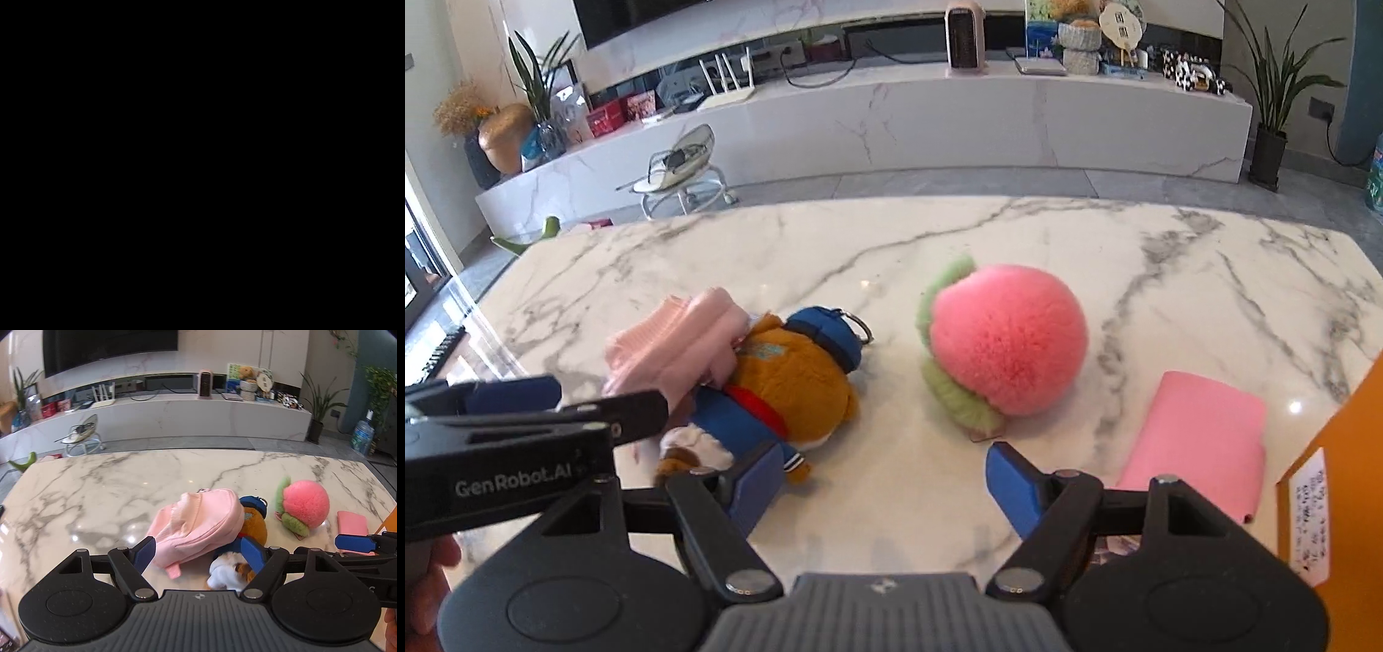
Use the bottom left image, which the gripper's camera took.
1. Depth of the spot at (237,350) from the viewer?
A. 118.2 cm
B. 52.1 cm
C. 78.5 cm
A
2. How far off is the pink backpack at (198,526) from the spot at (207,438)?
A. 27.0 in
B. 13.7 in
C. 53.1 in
C
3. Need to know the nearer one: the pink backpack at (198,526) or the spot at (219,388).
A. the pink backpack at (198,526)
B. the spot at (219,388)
A
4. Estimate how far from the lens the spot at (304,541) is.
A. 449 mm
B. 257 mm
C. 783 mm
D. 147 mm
B
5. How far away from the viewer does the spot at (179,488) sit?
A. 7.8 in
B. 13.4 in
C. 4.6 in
B
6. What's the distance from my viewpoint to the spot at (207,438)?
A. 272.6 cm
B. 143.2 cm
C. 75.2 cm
B
